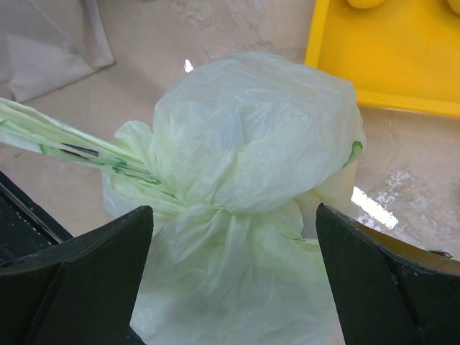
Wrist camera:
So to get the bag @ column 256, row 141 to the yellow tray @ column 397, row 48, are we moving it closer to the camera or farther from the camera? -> farther
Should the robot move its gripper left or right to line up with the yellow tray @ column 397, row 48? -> right
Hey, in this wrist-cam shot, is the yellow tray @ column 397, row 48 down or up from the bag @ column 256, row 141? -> up
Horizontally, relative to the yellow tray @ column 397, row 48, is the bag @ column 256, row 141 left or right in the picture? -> left
